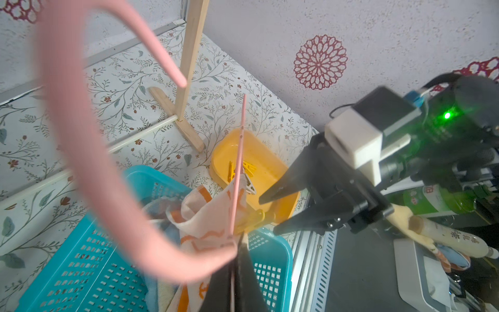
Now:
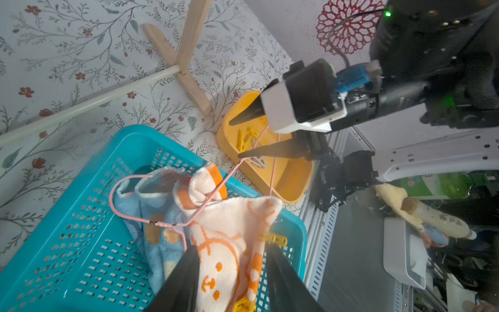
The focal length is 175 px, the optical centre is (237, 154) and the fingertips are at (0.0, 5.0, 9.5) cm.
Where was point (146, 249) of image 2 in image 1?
[145, 273]
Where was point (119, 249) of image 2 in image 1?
[122, 272]
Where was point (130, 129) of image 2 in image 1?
[133, 169]
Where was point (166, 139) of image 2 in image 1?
[161, 174]
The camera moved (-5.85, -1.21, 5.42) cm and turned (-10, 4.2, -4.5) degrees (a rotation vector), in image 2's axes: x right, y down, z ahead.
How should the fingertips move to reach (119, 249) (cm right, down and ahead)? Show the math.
Same point in image 1: (122, 272)
Lens distortion: small
With the camera's turn undone = (122, 272) rotated by (10, -4.2, 4.5) degrees = (107, 227)
Disparity in y = 227 - 249 = -22 px
Pixels from centre = 227 - 154 = 73 px
Depth = (focal length × move down - pixels from centre × move ahead) / disparity = (175 × (-1.21) - 73 × 5.42) / (-22) = (-211.75 - 395.66) / (-22) = -607.41 / (-22) = 27.6 cm
Right of the camera ≈ -18.7 cm
Down from the camera ≈ 14.1 cm
From the fingertips = (right, down, depth) - fingertips = (-18.7, 14.1, 27.6) - (0.0, 5.0, 9.5) = (-18.7, 9.1, 18.1) cm
Is that point where the fingertips would close? no
